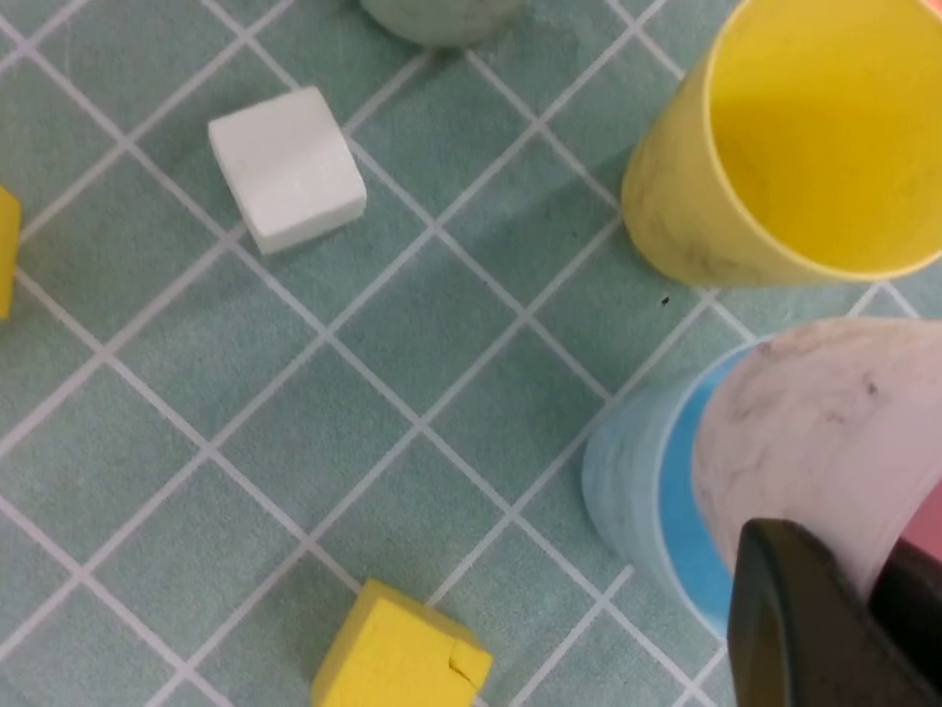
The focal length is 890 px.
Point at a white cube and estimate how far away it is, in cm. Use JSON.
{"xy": [287, 167], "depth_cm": 25.4}
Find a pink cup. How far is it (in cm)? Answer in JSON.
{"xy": [839, 441], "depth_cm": 10.7}
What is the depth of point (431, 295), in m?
0.290
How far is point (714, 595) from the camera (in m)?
0.189
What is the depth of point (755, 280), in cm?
24.9
